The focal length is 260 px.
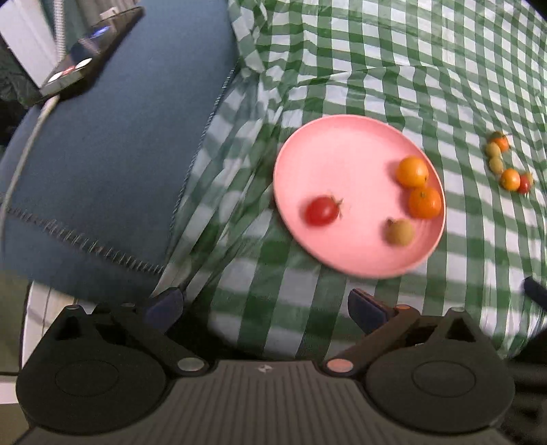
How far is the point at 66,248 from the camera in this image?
0.403ft

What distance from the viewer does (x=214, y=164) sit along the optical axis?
25.0cm

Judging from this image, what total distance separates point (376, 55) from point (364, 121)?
0.215 meters

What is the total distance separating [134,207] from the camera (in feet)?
0.554

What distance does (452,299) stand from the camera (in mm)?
220

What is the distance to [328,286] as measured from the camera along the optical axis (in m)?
0.233

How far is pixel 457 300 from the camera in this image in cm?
21.9

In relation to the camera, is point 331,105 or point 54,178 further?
point 331,105

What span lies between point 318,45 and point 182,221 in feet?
1.267

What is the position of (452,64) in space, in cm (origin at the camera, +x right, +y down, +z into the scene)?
(39.2, -34.4, 34.0)

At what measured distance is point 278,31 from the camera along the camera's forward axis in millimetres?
364

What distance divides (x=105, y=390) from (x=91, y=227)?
0.422 feet

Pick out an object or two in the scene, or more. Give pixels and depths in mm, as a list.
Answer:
- tan longan (400, 231): 232 mm
- phone (85, 58): 146 mm
- pink plate (342, 154): 282 mm
- blue cushion (112, 143): 152 mm
- red tomato (321, 211): 236 mm

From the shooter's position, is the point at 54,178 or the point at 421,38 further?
the point at 421,38

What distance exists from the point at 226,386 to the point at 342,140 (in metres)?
0.295

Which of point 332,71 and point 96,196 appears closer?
point 96,196

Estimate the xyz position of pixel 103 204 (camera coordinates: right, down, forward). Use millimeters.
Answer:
(-110, -16, 145)

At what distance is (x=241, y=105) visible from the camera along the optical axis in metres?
0.290
